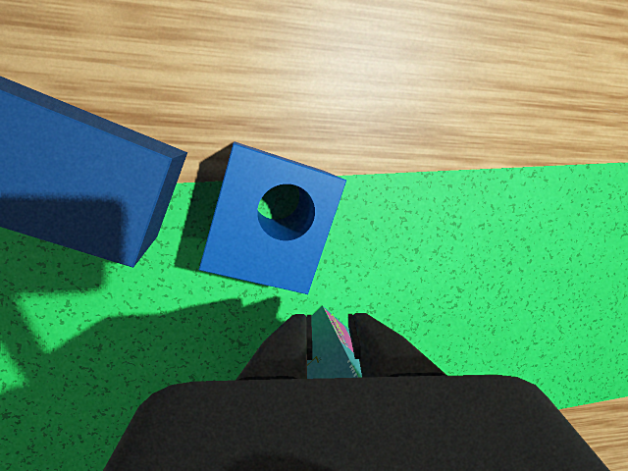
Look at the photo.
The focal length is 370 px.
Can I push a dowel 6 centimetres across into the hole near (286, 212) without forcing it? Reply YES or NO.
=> NO
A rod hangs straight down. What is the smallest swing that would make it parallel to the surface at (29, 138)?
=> 90 degrees
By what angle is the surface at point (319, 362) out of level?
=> 90 degrees
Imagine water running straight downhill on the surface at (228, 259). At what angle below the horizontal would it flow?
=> 0 degrees
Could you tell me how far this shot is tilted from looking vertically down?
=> 19 degrees
